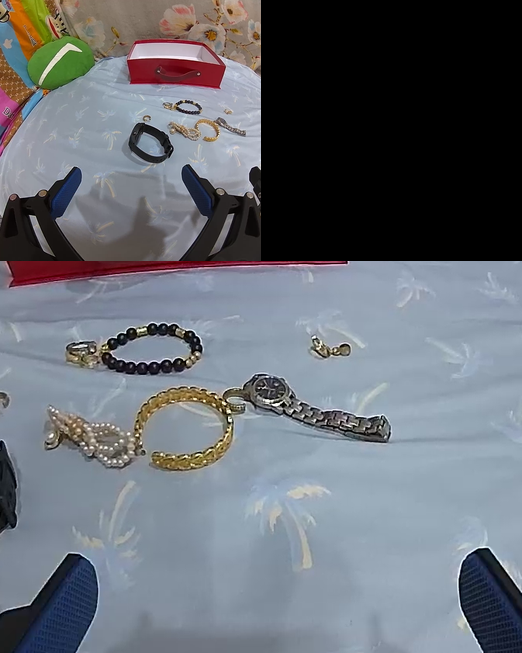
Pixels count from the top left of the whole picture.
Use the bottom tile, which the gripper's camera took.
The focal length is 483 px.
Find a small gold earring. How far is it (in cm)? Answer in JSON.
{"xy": [323, 350], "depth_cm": 32.2}
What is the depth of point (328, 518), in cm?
23.1
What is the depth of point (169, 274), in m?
0.395
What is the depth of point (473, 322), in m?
0.350
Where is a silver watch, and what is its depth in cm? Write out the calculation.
Position in the image: (313, 417)
Edge pixels: (243, 384), (390, 434)
Size in pixels = sqrt((390 - 243)**2 + (434 - 384)**2) = 155 px
True size ~ 9.1 cm
Depth = focal length * true size / size in pixels = 483 * 9.1 / 155 = 28.4 cm
